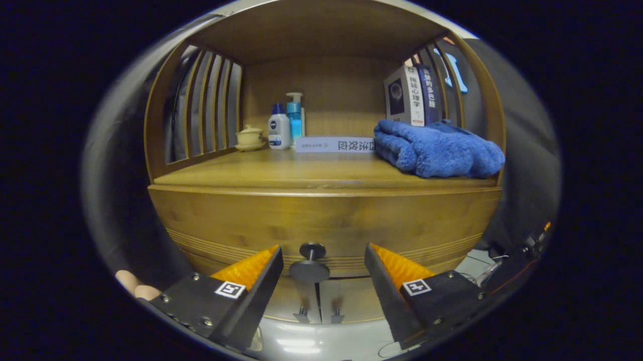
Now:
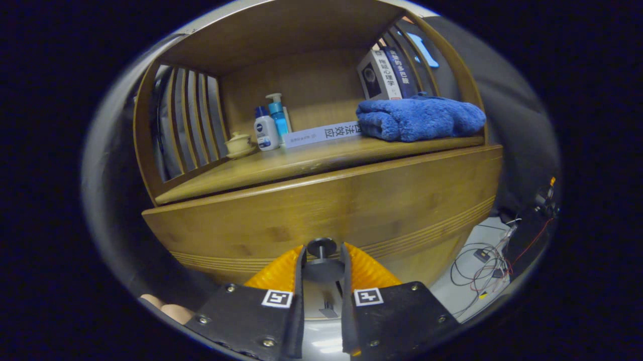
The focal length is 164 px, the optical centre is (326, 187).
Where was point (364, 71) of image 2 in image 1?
[391, 86]
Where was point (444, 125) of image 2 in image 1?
[463, 166]
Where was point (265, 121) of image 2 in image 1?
[280, 119]
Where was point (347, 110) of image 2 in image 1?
[365, 123]
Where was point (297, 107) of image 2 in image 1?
[315, 110]
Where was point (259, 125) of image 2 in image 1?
[273, 122]
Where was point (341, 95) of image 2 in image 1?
[363, 105]
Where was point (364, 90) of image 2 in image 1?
[386, 105]
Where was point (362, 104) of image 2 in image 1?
[383, 122]
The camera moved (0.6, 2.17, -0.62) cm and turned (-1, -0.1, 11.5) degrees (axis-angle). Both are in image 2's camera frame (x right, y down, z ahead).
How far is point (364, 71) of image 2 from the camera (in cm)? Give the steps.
Match in image 1: (391, 86)
Lens distortion: too large to triangulate
Depth ~ 34.3 cm
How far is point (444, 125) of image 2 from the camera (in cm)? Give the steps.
Match in image 1: (463, 166)
Lens distortion: too large to triangulate
Depth ~ 13.8 cm
